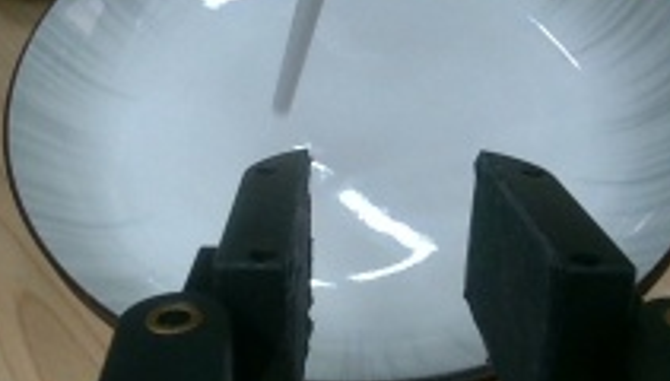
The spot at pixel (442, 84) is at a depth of 20.8cm.
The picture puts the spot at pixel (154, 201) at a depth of 18.5cm.
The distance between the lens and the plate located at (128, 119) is 20.1cm.
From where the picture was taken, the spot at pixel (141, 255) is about 17.1cm away.
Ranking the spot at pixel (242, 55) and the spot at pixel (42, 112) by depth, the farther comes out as the spot at pixel (242, 55).
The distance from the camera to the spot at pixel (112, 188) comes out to 18.4cm.
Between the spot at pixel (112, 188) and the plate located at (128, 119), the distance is 2.6cm.
